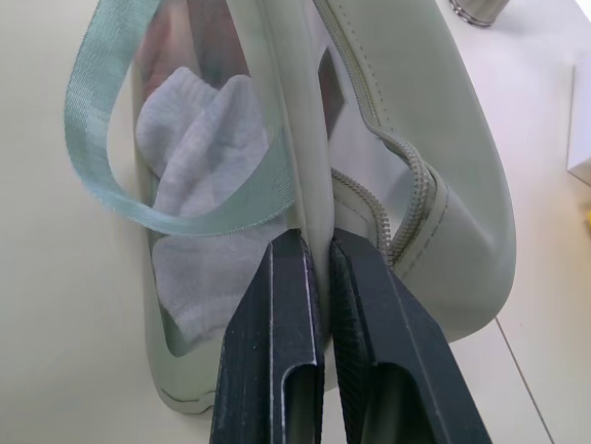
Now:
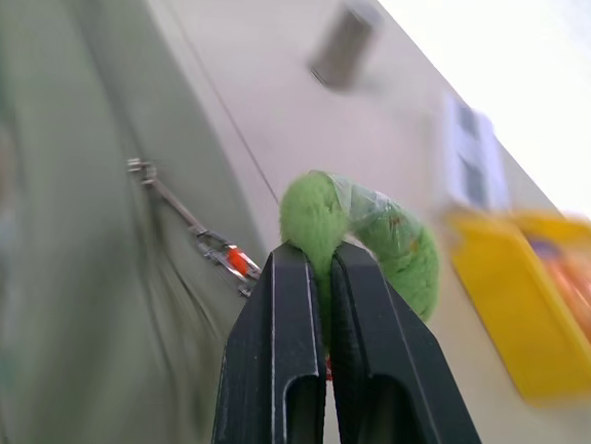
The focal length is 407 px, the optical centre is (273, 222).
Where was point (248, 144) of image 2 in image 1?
hidden
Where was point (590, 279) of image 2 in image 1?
out of view
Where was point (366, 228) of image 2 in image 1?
moved
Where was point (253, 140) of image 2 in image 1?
hidden
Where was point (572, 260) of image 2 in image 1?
out of view
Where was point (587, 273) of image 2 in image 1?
out of view
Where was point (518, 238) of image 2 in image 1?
out of view
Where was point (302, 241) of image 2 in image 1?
moved
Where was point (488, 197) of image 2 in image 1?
out of view
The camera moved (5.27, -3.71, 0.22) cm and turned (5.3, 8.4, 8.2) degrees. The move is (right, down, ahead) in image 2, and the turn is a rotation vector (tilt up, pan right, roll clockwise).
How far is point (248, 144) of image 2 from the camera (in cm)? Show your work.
Match in image 1: hidden, so can't triangulate
Estimated depth ≈ 38.1 cm
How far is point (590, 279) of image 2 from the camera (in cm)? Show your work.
Match in image 1: out of view, so can't triangulate
Estimated depth ≈ 31.6 cm
